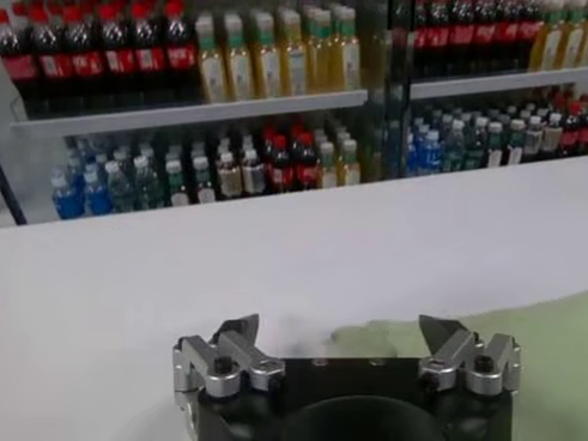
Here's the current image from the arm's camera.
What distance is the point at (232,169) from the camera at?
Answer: 112.4cm
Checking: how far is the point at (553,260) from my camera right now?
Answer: 29.7cm
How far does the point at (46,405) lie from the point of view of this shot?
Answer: 22.2cm
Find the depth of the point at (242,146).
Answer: 119.0cm
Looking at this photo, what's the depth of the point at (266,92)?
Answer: 106.0cm
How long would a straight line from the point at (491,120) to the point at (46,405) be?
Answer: 143.4cm
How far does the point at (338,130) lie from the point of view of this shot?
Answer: 126.2cm
